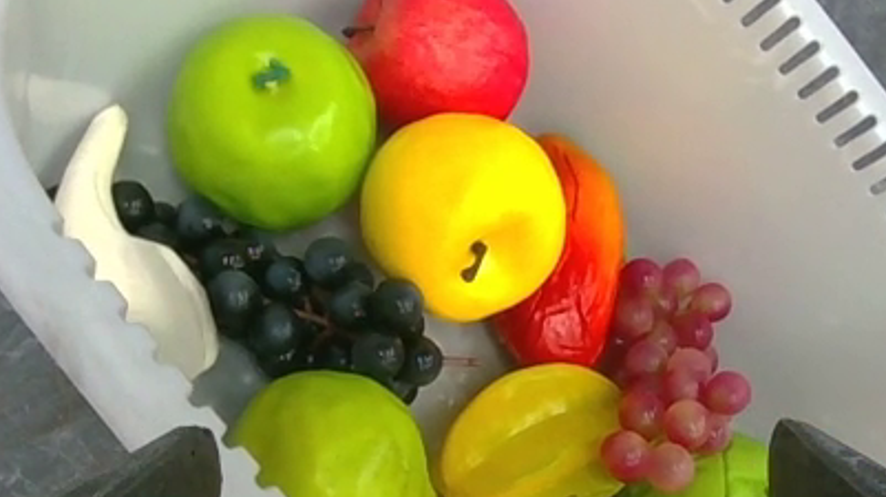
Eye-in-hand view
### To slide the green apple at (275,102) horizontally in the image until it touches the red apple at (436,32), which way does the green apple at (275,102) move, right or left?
right

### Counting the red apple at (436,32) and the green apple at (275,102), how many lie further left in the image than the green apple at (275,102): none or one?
none

